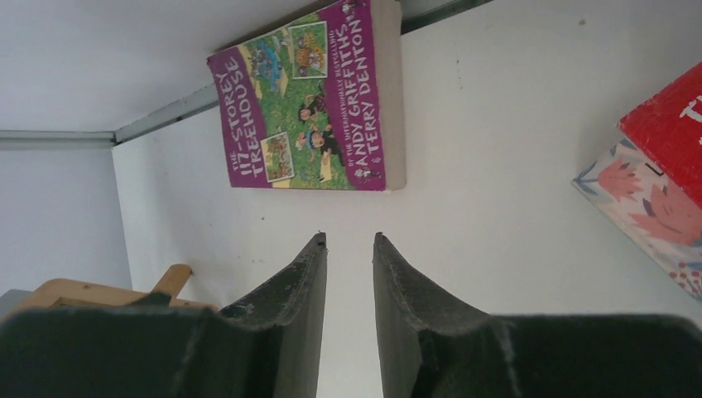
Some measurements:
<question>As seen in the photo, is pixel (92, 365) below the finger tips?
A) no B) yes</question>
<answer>B</answer>
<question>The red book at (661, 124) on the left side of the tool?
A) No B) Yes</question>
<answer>A</answer>
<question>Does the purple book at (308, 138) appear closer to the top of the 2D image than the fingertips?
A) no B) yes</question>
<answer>B</answer>
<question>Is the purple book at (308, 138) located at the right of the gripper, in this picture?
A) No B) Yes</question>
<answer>A</answer>
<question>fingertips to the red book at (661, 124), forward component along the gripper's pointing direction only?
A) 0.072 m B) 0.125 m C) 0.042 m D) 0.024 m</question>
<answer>D</answer>
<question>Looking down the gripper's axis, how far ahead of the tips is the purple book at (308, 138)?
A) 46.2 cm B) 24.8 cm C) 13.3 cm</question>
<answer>C</answer>
